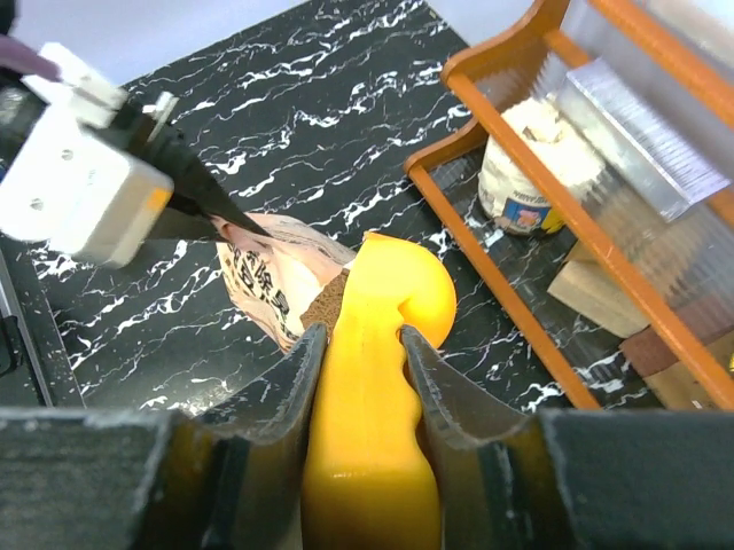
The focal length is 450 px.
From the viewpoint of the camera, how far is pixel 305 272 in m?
0.31

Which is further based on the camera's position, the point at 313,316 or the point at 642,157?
the point at 642,157

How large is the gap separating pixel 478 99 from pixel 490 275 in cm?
19.6

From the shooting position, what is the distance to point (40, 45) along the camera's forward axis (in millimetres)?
623

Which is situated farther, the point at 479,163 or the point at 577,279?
the point at 479,163

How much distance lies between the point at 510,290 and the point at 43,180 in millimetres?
462

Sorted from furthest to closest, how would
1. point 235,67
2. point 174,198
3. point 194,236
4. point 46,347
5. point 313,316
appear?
point 235,67, point 46,347, point 313,316, point 194,236, point 174,198

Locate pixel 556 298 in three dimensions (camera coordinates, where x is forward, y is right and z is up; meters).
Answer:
(0.522, 0.216, -0.022)

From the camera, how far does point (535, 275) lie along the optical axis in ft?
1.81

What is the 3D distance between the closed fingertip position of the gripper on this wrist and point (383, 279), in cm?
3.7

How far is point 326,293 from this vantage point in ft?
0.99

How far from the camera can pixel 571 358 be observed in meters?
0.51

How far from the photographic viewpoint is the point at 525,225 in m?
0.52

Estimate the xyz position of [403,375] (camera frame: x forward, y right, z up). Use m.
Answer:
(0.111, 0.008, -0.024)

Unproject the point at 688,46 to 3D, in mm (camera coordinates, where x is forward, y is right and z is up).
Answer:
(337, 241, 177)

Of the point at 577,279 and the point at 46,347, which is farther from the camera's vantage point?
the point at 46,347

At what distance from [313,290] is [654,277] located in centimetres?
30.6

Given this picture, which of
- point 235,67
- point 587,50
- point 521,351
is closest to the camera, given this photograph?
point 521,351

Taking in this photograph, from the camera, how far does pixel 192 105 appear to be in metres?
0.68

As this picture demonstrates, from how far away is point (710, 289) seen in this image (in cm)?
39.2

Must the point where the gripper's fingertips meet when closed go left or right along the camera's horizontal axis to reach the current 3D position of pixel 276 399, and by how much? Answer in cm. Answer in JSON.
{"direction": "left", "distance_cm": 1.7}

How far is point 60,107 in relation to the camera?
158mm

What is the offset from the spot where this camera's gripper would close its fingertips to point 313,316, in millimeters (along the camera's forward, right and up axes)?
(163, -38, -6)

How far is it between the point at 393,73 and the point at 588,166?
0.36 metres

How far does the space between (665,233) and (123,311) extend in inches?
23.63

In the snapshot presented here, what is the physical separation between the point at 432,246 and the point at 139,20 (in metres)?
0.56

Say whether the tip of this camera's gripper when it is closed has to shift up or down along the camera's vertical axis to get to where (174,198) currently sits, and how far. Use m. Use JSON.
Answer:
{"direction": "up", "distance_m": 0.063}
